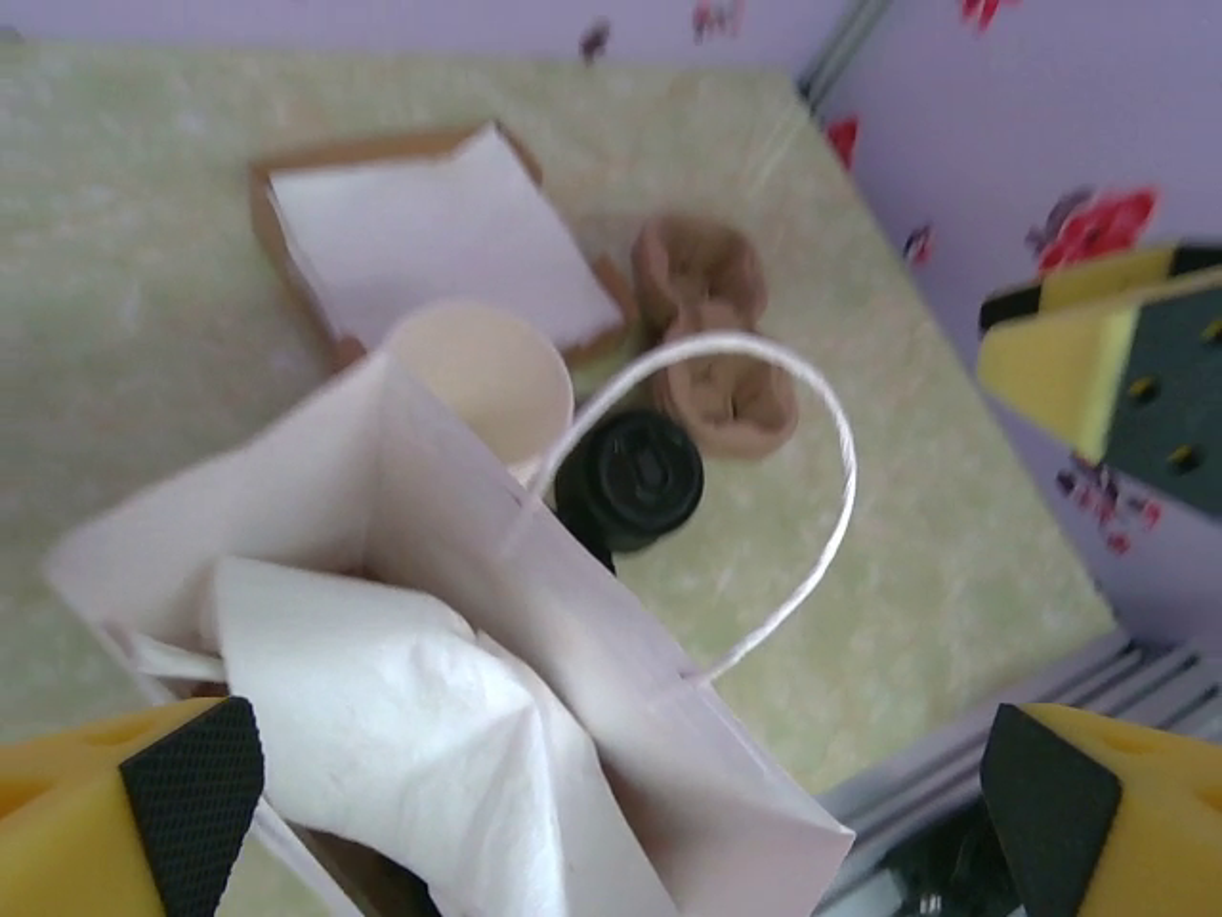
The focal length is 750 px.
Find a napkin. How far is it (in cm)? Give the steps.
Pixel: (384, 237)
Opposite edges: (310, 286), (565, 228)
Size in the image = sqrt((565 - 310)^2 + (286 - 228)^2) = 262 px
Real size: about 20.4 cm
Depth = focal length * real size / size in the image = 750 * 20.4 / 262 = 58.4 cm
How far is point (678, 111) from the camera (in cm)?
78.4
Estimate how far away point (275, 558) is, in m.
0.282
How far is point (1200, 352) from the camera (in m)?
0.158
